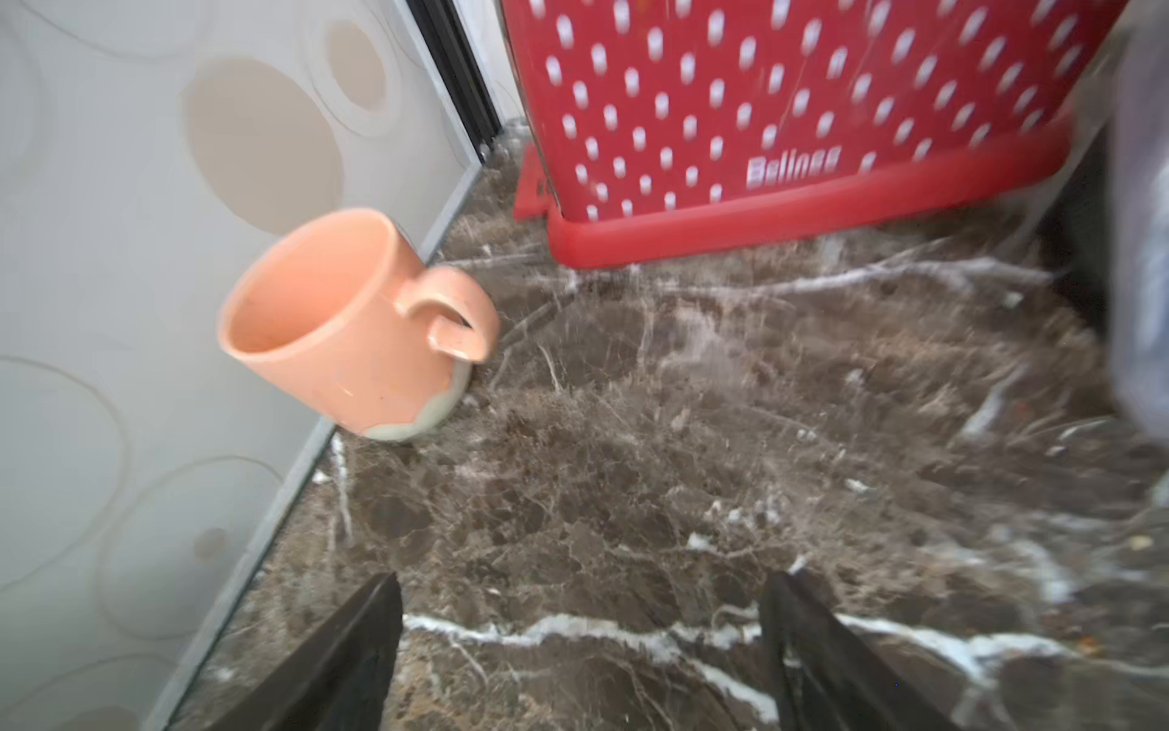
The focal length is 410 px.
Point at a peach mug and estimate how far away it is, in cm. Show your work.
Location: (391, 315)
Endpoints: (305, 403), (411, 249)
Span in pixels = √((411 - 305)² + (403 - 249)²) = 187 px
True span ≈ 8.5 cm
Distance = focal length × true span / span in pixels = 410 × 8.5 / 187 = 18.6 cm
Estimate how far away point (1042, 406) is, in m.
0.168
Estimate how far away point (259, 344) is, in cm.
19.5
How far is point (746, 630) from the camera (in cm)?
15.5
